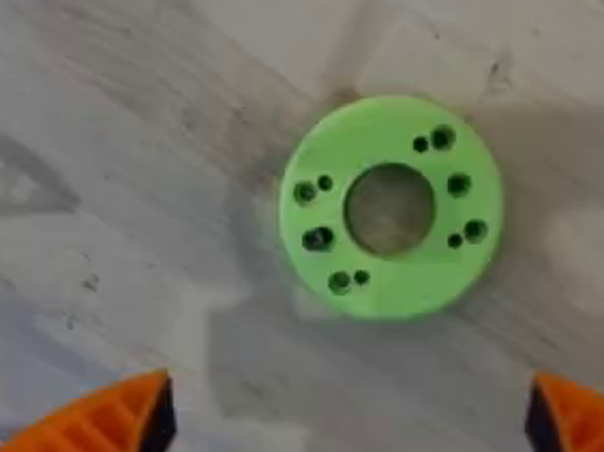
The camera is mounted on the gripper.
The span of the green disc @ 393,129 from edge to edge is 8.7 cm.
